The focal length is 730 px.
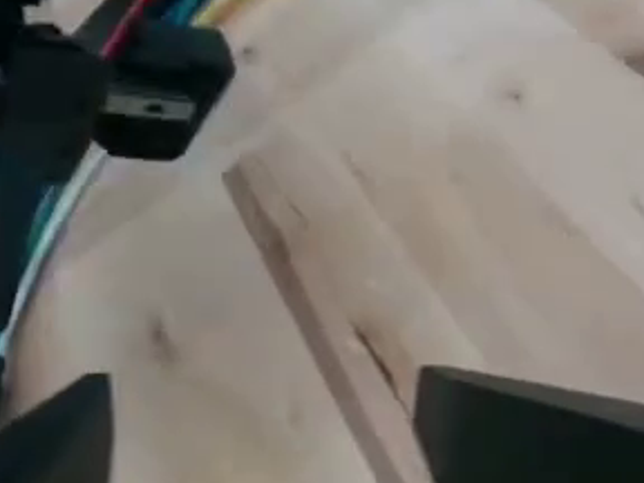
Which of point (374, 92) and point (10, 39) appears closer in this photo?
point (10, 39)

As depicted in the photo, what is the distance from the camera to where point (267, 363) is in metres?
0.24

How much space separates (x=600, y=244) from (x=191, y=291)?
0.458 ft

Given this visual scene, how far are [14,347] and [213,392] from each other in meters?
0.12

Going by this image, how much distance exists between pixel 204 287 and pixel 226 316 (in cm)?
1.9

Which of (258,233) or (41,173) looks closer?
(41,173)

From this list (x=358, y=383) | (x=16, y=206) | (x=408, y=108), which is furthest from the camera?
(x=408, y=108)

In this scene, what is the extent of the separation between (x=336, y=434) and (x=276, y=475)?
2.2 cm

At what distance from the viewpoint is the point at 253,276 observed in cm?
26.4

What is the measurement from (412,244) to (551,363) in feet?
0.19

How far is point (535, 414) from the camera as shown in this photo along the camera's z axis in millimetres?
82

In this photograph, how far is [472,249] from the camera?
229 mm

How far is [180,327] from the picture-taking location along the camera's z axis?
0.27m

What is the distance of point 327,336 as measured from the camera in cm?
23.6

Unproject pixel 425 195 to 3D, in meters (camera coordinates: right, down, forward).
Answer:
(0.033, -0.015, 0.247)

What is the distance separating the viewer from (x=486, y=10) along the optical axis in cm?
27.8

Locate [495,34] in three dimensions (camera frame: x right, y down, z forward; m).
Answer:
(0.059, -0.072, 0.271)

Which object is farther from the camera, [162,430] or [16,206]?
[162,430]

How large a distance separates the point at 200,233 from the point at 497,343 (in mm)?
127

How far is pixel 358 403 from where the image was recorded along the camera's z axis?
220 mm

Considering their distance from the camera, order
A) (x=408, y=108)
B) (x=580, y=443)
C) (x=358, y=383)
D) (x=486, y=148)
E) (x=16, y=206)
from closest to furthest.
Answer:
(x=580, y=443), (x=16, y=206), (x=358, y=383), (x=486, y=148), (x=408, y=108)

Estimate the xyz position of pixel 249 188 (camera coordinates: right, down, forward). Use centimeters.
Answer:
(-2.9, -2.1, 28.7)

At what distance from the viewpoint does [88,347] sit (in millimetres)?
283
